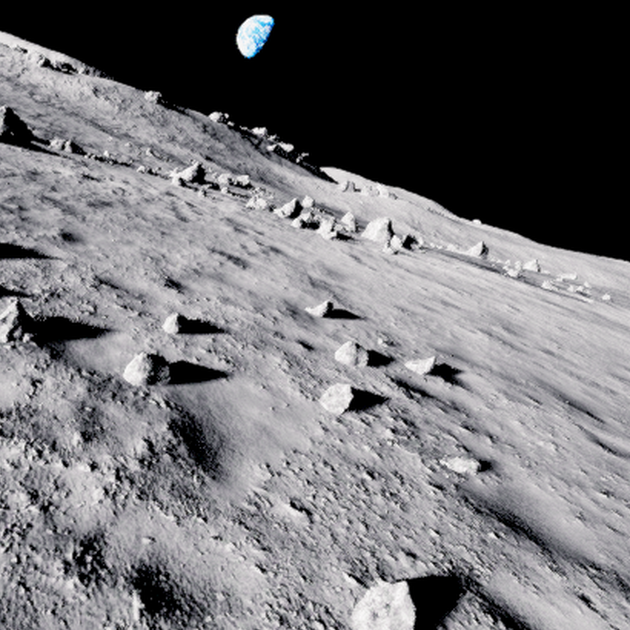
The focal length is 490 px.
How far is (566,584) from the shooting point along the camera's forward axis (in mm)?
3555

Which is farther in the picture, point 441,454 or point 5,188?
point 5,188

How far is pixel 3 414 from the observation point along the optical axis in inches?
130

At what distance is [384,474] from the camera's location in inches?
163

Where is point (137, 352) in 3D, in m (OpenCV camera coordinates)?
(-1.74, 0.35, 4.77)

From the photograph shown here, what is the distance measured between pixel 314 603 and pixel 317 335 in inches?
172

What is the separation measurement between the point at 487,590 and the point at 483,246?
35.6 metres

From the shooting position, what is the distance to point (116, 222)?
34.2 feet

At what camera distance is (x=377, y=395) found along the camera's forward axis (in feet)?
18.3

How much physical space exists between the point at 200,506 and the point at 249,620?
30.4 inches

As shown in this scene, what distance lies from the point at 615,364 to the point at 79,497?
35.4ft

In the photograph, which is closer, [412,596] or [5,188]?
[412,596]

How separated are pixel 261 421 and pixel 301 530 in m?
1.22

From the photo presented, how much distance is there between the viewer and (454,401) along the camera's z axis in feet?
20.1

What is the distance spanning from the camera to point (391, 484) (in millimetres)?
4011

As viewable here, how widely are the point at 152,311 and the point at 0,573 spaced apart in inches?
154

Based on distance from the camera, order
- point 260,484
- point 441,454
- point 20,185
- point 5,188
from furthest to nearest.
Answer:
point 20,185
point 5,188
point 441,454
point 260,484

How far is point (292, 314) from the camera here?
7553 millimetres

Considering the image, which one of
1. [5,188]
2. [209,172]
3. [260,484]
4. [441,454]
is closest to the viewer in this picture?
[260,484]

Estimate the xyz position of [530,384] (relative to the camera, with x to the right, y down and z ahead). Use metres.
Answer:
(3.21, 1.01, 7.66)

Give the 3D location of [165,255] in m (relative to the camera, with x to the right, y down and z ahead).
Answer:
(-2.75, -1.10, 8.78)

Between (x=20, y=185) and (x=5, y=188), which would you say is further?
(x=20, y=185)

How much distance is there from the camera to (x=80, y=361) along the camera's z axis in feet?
14.0
